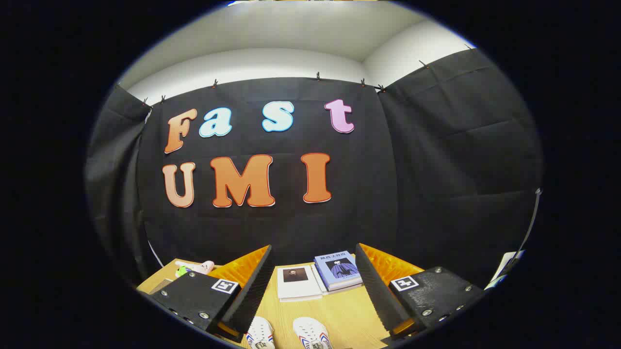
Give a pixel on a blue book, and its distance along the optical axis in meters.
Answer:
[338,270], 0.515 meters

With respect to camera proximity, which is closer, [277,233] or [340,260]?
[340,260]

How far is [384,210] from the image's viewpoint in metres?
0.964

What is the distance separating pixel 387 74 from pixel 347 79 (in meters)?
0.413

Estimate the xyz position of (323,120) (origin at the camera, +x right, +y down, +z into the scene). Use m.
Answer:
(0.057, -0.450, 0.969)

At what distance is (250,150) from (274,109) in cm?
34.8

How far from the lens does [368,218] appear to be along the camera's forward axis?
945 millimetres

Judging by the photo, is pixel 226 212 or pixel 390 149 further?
pixel 390 149

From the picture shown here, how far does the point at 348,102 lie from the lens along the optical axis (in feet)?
3.371

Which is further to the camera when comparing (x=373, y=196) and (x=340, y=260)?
(x=373, y=196)

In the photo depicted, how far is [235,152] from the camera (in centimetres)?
84.3

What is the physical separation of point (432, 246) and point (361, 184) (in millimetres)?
672

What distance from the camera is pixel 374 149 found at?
39.54 inches

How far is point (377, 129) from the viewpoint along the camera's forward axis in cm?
102.8

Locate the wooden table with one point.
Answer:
(339, 315)

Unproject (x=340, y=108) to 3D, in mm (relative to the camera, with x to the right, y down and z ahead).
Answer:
(180, -582, 1003)

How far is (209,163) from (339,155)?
0.806m

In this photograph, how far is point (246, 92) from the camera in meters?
0.888

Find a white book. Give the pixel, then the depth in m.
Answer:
(297, 282), 0.522 m

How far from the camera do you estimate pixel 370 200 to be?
3.145 feet
